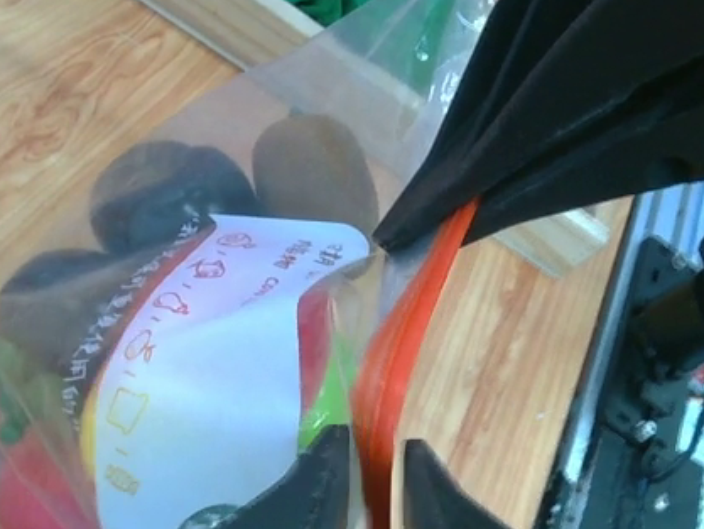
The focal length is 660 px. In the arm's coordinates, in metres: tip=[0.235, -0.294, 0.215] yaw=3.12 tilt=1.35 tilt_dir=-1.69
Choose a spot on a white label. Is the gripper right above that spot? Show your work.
White label: at (200, 398)
Going straight down, the gripper lands at: (373, 444)
Error right in the picture ≈ -0.037 m
Error up in the picture ≈ 0.011 m
Picture right, in the arm's axes = (cos(yaw), sin(yaw)) = (cos(3.12), sin(3.12)) = (-1.000, 0.022)
Picture up, in the arm's axes = (-sin(yaw), cos(yaw)) = (-0.022, -1.000)
Move = error right · picture right + error up · picture up = -0.037 · (-1.000, 0.022) + 0.011 · (-0.022, -1.000) = (0.037, -0.012) m
Goal = tip + move = (0.235, -0.294) + (0.037, -0.012) = (0.272, -0.306) m
Length of the move = √(0.037² + (-0.012)²) = 0.039 m
Lined up (within 0.02 m)? 0.039 ≥ 0.02, so no
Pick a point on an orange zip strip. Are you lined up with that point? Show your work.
Orange zip strip: at (379, 391)
Going straight down, the gripper lands at: (373, 444)
Error right in the picture ≈ -0.007 m
Error up in the picture ≈ 0.004 m
Picture right, in the arm's axes = (cos(yaw), sin(yaw)) = (cos(3.12), sin(3.12)) = (-1.000, 0.022)
Picture up, in the arm's axes = (-sin(yaw), cos(yaw)) = (-0.022, -1.000)
Move = error right · picture right + error up · picture up = -0.007 · (-1.000, 0.022) + 0.004 · (-0.022, -1.000) = (0.007, -0.004) m
Goal = tip + move = (0.235, -0.294) + (0.007, -0.004) = (0.242, -0.298) m
Length of the move = √(0.007² + (-0.004)²) = 0.008 m
Lined up (within 0.02 m)? 0.008 < 0.02, so yes
